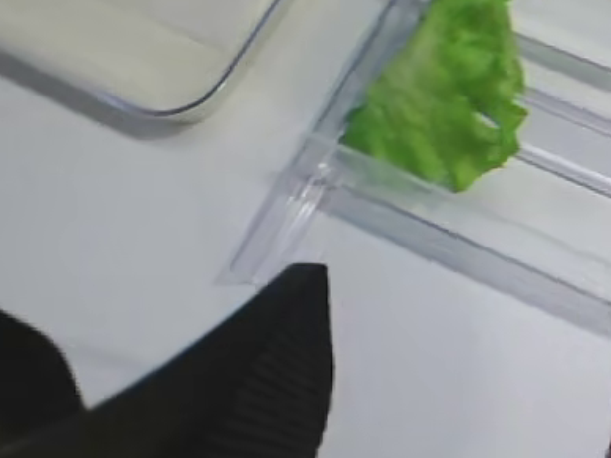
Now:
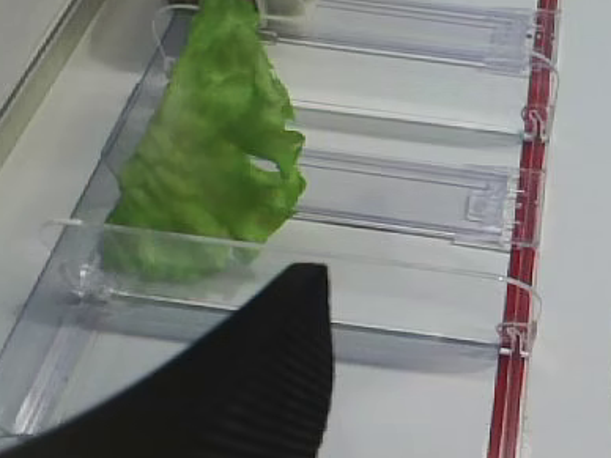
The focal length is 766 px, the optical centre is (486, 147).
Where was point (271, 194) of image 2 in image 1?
[487, 149]
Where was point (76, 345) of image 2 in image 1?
[307, 221]
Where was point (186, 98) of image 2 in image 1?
[435, 46]
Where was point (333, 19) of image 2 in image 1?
out of view
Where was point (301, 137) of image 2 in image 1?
[524, 112]
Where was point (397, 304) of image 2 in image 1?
[573, 257]
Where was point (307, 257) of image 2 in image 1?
[505, 190]
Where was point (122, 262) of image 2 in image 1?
[354, 155]
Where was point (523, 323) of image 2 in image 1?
out of view
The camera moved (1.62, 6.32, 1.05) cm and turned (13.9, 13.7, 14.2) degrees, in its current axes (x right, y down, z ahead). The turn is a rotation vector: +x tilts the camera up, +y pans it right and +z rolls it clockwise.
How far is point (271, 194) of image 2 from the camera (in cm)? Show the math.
Match in image 1: (487, 149)
Lens distortion: small
With the camera's turn undone = (487, 149) rotated by (-13.9, -13.7, -14.2) degrees = (323, 364)
Parallax in y = 364 - 194 = 170 px
Pixels from centre = 364 - 147 = 217 px
Depth = (focal length * move down - pixels from centre * move ahead) / parallax = (766 * 6.32 - 217 * 1.05) / 170 = (4841.12 - 227.85) / 170 = 4613.27 / 170 = 27.1 cm
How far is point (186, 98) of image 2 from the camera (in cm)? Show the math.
Match in image 1: (435, 46)
Lens distortion: small
With the camera's turn undone = (435, 46) rotated by (-13.9, -13.7, -14.2) degrees = (244, 271)
Parallax in y = 271 - 98 = 173 px
Pixels from centre = 271 - 147 = 124 px
Depth = (focal length * move down - pixels from centre * move ahead) / parallax = (766 * 6.32 - 124 * 1.05) / 173 = (4841.12 - 130.2) / 173 = 4710.92 / 173 = 27.2 cm
